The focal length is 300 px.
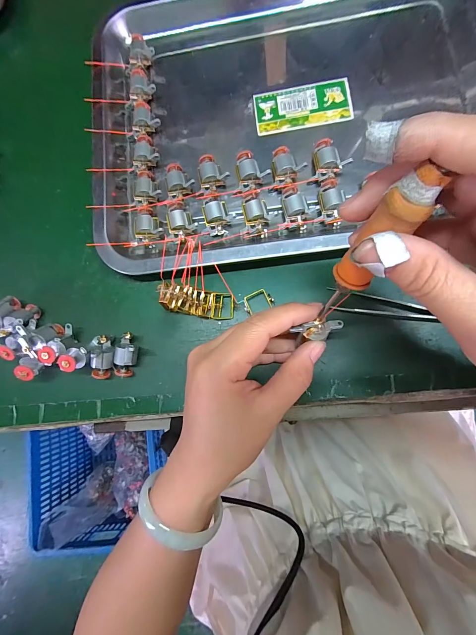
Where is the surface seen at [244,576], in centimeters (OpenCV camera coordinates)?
(0.7, 28.4, 32.8)

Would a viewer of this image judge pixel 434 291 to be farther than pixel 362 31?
No

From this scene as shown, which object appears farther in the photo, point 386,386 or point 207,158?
point 207,158

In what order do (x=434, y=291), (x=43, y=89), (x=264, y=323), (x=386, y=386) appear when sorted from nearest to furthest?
(x=434, y=291)
(x=264, y=323)
(x=386, y=386)
(x=43, y=89)

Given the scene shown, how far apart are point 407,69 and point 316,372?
26.3 cm

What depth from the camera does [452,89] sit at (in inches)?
9.59

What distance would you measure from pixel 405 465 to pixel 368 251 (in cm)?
33.9

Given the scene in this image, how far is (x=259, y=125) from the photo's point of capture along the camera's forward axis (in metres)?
0.25

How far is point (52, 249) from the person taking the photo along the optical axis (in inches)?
10.62

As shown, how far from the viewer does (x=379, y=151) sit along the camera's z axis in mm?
103

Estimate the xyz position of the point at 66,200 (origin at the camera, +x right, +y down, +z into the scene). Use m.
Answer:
(-0.156, -0.106, 0.271)

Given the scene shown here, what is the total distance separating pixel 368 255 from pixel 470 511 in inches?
13.10

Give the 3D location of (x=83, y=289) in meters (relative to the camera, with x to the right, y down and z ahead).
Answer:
(-0.135, -0.024, 0.260)

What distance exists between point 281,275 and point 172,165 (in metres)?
0.13

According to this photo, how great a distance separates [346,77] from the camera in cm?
25.1

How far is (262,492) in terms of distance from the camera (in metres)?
0.40

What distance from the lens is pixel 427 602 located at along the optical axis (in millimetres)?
174

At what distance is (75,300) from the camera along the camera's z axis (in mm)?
259

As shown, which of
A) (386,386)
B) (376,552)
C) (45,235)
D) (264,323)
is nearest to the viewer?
(264,323)

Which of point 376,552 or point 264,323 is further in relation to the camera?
point 376,552

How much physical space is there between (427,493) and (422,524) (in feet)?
0.12

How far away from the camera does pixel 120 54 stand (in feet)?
0.92

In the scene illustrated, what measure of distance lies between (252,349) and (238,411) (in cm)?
3.4
